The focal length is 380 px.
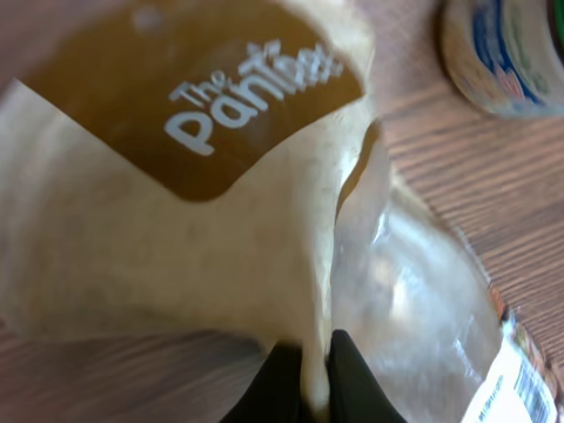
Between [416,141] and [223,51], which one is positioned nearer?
[223,51]

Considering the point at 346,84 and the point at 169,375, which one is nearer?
the point at 346,84

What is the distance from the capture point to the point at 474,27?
13.4cm

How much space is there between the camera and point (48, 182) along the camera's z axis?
0.14m

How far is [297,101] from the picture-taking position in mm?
138

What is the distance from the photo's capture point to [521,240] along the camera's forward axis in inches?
6.83

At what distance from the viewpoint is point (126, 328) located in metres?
0.17

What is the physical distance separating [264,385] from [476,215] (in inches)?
5.60

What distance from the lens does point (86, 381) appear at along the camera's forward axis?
0.17 m

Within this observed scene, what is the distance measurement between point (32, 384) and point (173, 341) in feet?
0.20

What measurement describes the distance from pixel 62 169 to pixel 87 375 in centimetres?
9.2

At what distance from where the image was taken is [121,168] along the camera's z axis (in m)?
0.14

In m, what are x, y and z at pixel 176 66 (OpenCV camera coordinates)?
(-0.036, -0.050, 0.134)

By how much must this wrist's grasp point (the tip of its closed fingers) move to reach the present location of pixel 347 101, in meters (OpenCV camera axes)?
(0.017, -0.075, 0.046)

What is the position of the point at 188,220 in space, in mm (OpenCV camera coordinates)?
(-34, 3, 142)

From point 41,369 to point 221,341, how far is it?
0.07m

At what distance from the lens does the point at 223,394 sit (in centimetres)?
17.8

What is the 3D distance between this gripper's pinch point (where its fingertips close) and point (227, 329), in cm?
8.1

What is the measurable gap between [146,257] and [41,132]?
5.5 cm

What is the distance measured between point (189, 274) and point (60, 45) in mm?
95

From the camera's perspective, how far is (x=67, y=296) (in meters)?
0.15

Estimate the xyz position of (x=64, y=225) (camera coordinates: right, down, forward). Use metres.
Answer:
(-0.078, 0.005, 0.144)

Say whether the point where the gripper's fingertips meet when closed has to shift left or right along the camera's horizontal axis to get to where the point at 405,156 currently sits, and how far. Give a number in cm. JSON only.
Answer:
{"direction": "right", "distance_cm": 4.6}

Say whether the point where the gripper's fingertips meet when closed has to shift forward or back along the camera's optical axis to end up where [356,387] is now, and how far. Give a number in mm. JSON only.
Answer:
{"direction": "back", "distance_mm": 31}

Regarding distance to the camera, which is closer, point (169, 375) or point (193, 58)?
point (193, 58)
